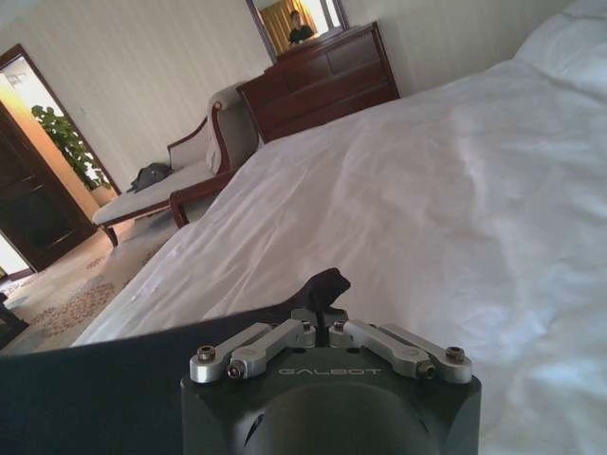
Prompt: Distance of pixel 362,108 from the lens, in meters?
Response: The camera is 2.828 m from pixel 362,108.

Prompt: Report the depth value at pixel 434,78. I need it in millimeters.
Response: 3041 mm from the camera.

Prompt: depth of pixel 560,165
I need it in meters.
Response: Its depth is about 0.526 m.

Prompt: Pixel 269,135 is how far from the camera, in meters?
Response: It's roughly 3.106 m from the lens.

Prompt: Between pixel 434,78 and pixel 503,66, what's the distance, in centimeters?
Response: Roughly 201.1 cm in a straight line.

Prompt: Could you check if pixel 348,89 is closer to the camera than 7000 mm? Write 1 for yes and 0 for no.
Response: 1

